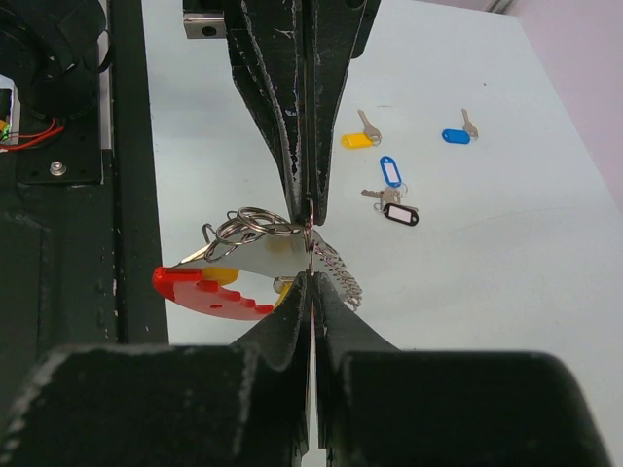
> In terms of distance to the camera, which is greater: pixel (558, 295) or pixel (342, 53)?
Pixel (558, 295)
> In terms of distance to the camera, which is greater: pixel (223, 185) or pixel (568, 88)?
Pixel (568, 88)
> In terms of distance to the camera, which is greater: pixel (198, 34) or pixel (422, 346)?
Pixel (422, 346)
